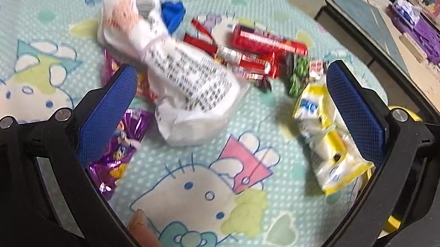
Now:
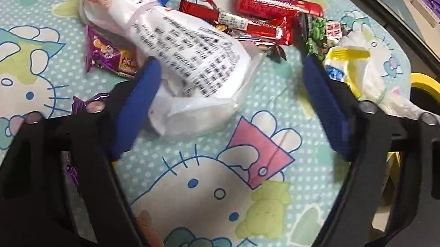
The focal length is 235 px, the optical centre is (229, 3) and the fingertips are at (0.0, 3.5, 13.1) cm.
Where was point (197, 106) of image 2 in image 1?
[196, 118]
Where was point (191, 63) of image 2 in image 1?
[195, 85]
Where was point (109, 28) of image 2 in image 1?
[125, 52]
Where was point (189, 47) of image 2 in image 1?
[193, 73]
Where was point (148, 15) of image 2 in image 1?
[162, 44]
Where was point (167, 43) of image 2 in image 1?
[176, 68]
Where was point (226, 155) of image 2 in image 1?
[216, 165]
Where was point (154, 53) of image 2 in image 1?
[166, 76]
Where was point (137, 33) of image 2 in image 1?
[152, 58]
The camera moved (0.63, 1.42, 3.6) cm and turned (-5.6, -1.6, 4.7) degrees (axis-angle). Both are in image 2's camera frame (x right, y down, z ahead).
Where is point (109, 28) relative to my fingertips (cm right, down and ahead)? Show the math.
Match in image 1: (125, 52)
Lens distortion: too large to triangulate
Estimated depth ≈ 14.4 cm
Right of the camera ≈ -8.2 cm
Down from the camera ≈ 1.7 cm
From the fingertips = (right, down, depth) - fingertips = (-8.2, 1.7, 14.4) - (0.0, 3.5, 13.1) = (-8.2, -1.8, 1.3) cm
Between the fingers? no
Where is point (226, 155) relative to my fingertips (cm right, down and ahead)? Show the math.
Match in image 1: (216, 165)
Lens distortion: too large to triangulate
Estimated depth ≈ 12.8 cm
Right of the camera ≈ -0.2 cm
Down from the camera ≈ 9.8 cm
From the fingertips = (right, down, depth) - fingertips = (-0.2, 9.8, 12.8) - (0.0, 3.5, 13.1) = (-0.2, 6.3, -0.3) cm
Between the fingers? no
